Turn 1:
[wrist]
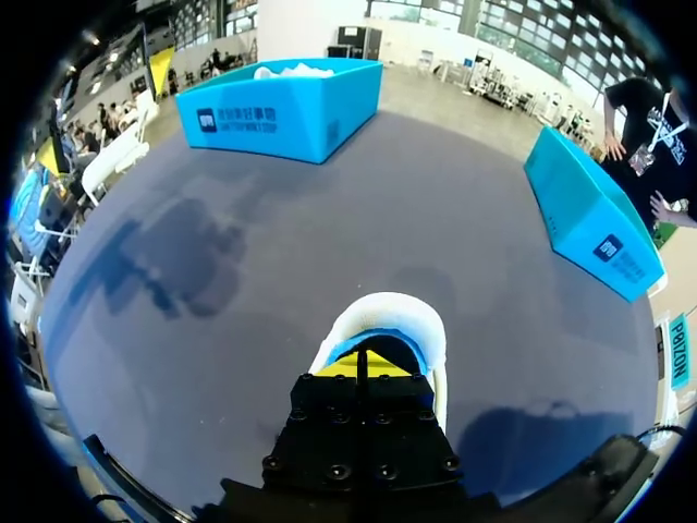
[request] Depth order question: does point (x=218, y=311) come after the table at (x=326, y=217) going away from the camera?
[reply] No.
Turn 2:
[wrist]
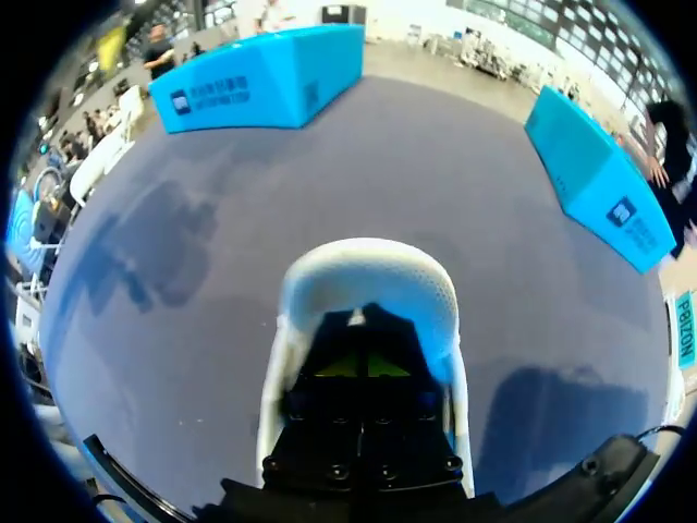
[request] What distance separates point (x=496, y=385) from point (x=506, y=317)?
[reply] 5.9cm.
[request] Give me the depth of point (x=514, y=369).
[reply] 14.7cm.
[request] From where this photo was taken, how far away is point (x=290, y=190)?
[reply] 21.4cm.
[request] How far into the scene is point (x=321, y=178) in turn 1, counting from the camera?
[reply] 30.9cm.
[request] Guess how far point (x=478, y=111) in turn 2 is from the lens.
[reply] 36.5cm.
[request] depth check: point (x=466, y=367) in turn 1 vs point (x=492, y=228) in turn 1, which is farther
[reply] Point (x=492, y=228) in turn 1.
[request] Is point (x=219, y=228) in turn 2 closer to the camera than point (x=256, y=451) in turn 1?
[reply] No.
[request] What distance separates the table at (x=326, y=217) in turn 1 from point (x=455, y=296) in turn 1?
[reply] 17.3cm.
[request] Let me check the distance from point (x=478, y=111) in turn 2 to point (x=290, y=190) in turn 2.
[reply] 44.0cm.
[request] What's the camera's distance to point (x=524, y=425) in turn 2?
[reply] 12.3cm.
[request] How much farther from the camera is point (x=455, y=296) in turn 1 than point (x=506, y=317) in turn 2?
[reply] 5.9cm.
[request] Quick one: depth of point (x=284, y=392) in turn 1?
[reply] 16.1cm.
